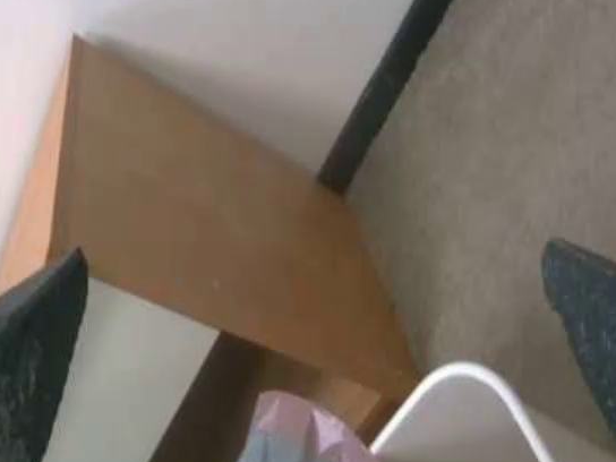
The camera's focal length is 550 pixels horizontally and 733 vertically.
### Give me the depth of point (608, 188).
approximately 0.558 meters

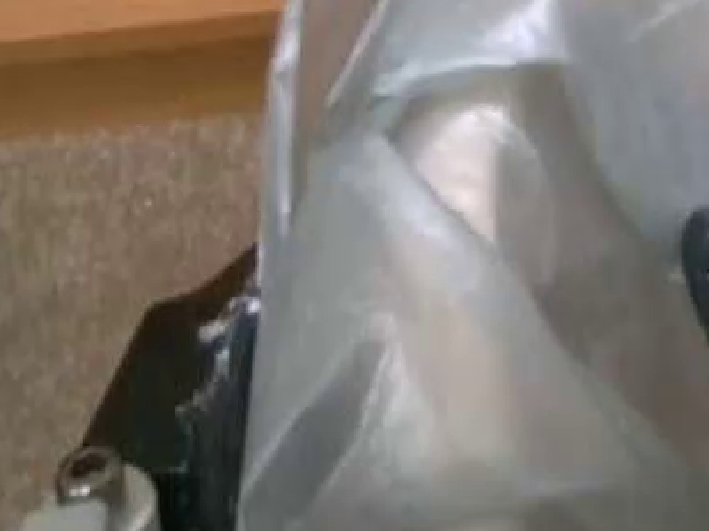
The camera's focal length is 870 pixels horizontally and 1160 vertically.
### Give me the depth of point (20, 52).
approximately 0.389 meters

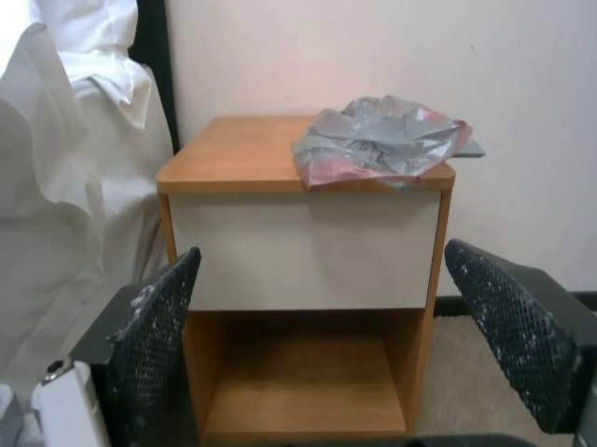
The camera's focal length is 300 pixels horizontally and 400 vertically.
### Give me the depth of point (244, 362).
approximately 0.674 meters

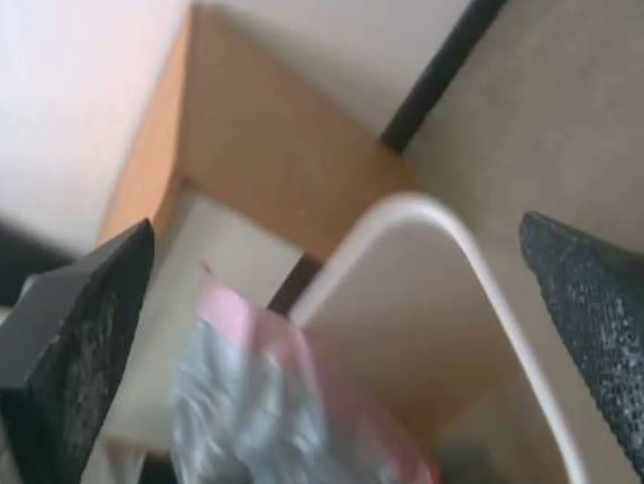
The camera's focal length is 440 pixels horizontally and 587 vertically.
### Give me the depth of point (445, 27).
approximately 0.760 meters

